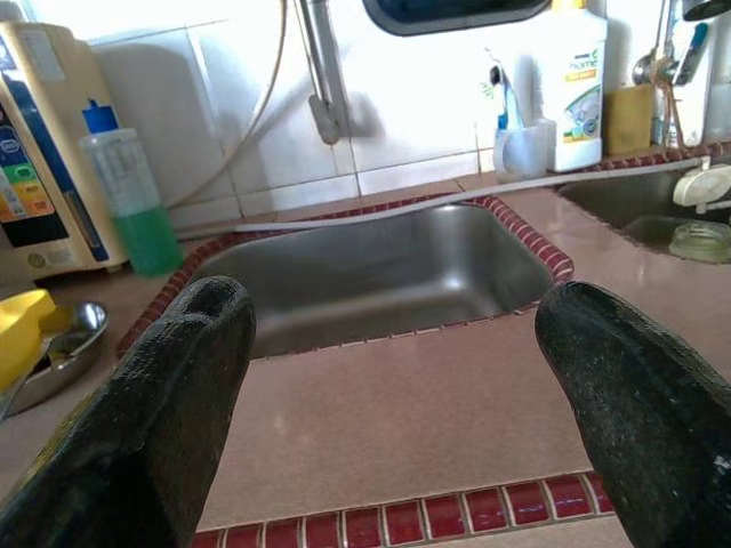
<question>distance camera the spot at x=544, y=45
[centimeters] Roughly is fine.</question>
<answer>Roughly 62cm.</answer>
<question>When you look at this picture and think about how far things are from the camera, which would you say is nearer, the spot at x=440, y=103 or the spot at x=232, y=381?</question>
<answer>The spot at x=232, y=381 sits closer.</answer>
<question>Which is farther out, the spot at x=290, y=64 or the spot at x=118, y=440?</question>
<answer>My answer is the spot at x=290, y=64.</answer>
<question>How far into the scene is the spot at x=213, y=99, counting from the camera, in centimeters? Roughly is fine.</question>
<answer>That's 65cm.</answer>
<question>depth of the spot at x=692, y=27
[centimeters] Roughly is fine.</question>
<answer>It's 59cm away.</answer>
